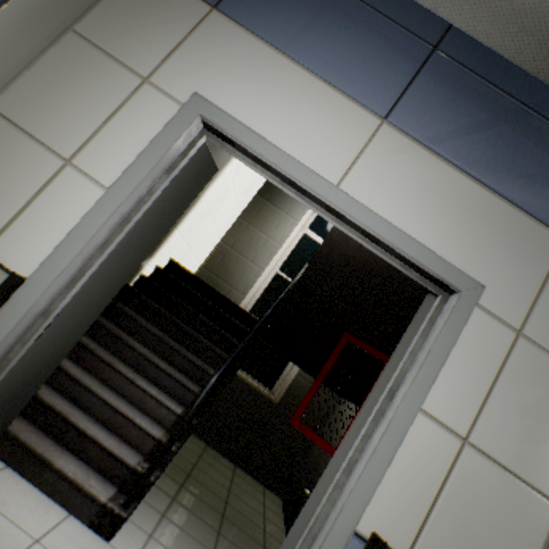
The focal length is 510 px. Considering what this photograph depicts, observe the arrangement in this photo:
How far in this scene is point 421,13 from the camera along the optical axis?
2.37m

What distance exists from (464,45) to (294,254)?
252 inches

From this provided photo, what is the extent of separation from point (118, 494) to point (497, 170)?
10.6ft

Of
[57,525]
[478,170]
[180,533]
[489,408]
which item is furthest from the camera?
[180,533]

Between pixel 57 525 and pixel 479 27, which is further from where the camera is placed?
pixel 57 525

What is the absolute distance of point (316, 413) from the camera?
815 cm

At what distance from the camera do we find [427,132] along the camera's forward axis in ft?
7.45

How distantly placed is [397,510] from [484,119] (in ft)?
5.66

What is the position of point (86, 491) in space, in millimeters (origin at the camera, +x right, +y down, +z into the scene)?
(-1154, 1314, 3644)

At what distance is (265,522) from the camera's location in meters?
6.32

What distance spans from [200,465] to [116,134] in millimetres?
5316

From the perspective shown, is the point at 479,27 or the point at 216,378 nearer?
the point at 479,27

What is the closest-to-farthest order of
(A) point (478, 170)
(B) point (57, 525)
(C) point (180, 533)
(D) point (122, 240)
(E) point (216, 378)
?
(A) point (478, 170) < (D) point (122, 240) < (B) point (57, 525) < (E) point (216, 378) < (C) point (180, 533)

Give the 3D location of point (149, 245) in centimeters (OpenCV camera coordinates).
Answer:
(-62, -18, 270)

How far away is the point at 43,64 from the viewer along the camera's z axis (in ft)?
7.50

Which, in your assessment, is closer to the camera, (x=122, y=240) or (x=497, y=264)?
(x=497, y=264)

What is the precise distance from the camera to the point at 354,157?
2.25m

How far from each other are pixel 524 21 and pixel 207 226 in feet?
18.1

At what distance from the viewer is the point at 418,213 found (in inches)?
87.2

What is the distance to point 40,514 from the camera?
3.41 metres

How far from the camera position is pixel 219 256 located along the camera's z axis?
8468 millimetres

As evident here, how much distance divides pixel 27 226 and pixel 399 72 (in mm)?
1785

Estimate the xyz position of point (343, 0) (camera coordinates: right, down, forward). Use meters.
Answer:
(0.35, -1.40, 2.37)
